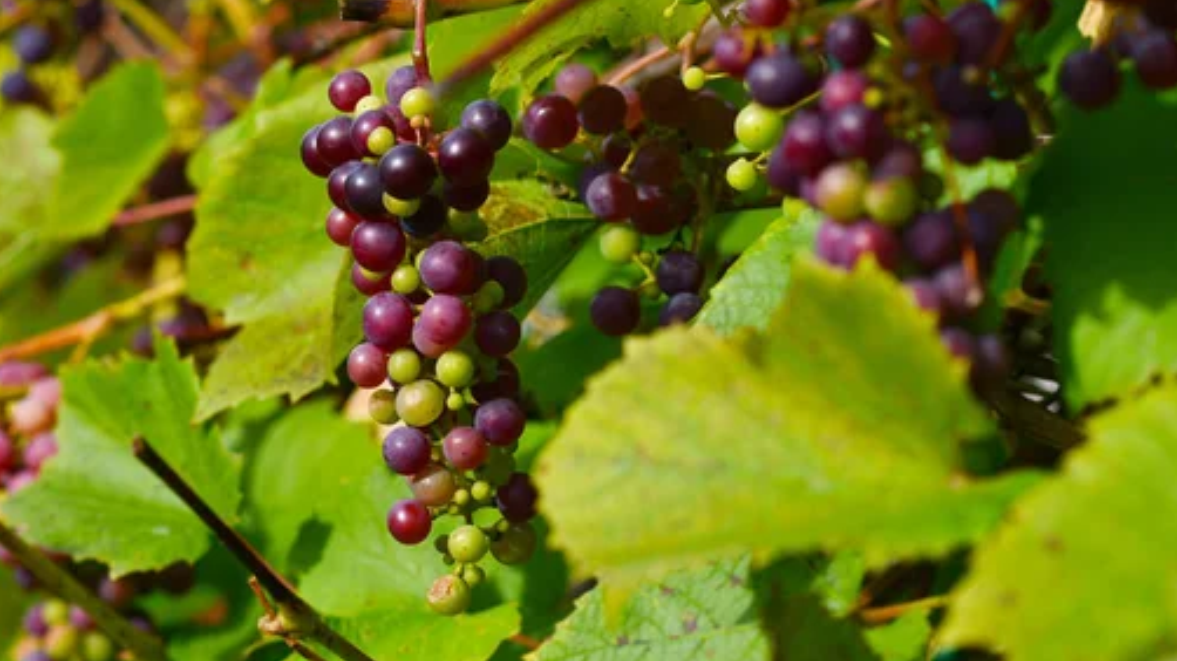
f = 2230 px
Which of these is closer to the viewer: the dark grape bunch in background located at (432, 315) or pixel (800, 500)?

pixel (800, 500)

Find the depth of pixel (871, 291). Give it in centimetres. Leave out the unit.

46.9

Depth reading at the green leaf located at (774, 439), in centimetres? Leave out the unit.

47.9

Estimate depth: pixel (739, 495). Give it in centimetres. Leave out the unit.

47.3

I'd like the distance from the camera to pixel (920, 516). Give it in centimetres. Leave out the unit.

46.8

